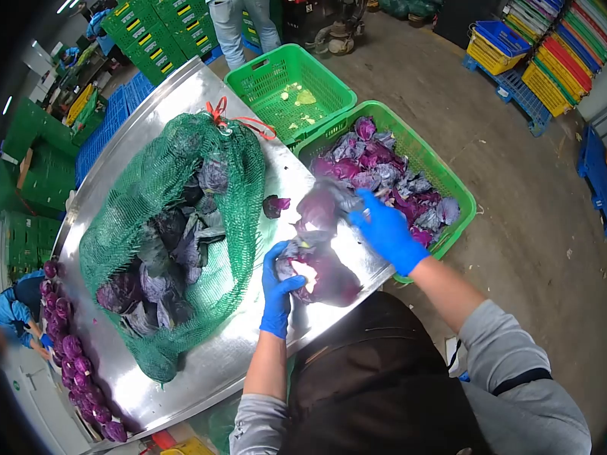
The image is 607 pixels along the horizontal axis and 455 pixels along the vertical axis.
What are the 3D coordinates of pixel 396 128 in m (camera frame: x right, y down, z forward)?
(0.371, -0.408, 0.841)

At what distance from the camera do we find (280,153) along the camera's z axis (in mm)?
606

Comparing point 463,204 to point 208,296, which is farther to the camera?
point 463,204

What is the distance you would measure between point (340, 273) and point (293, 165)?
30.9 cm

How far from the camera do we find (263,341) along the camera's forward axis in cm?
38.8

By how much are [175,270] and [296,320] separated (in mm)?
335

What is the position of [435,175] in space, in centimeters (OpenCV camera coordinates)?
(52.8, -21.5, 82.6)

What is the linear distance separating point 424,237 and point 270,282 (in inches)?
24.89

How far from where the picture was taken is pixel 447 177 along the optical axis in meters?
0.75

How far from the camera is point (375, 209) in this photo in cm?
40.2

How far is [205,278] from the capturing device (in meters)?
0.56

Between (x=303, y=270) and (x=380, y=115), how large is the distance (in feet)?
2.54

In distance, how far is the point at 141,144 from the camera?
71.5 centimetres

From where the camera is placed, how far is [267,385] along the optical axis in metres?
0.33

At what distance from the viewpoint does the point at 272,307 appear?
41.5 centimetres

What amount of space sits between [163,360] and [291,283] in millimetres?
438

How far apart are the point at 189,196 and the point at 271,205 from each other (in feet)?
0.76

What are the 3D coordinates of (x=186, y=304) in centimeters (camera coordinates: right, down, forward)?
(-29.2, 18.6, 50.1)

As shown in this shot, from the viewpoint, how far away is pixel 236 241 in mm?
469
